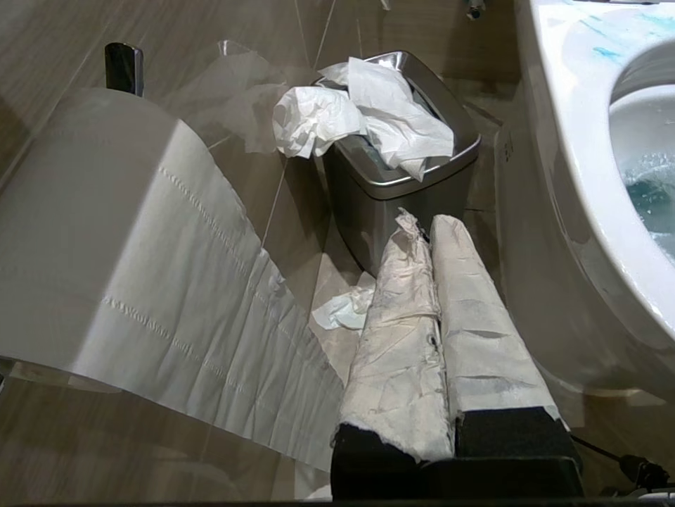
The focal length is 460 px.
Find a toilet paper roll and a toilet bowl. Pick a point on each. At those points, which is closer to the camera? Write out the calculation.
Toilet paper roll: pixel (73, 233), depth ≈ 14.9 cm
Toilet bowl: pixel (566, 140), depth ≈ 43.1 cm
Compare the depths: 14.9 < 43.1
Closer to the camera: toilet paper roll
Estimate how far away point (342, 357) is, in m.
0.765
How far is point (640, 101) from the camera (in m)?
0.547
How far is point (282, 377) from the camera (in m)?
0.346
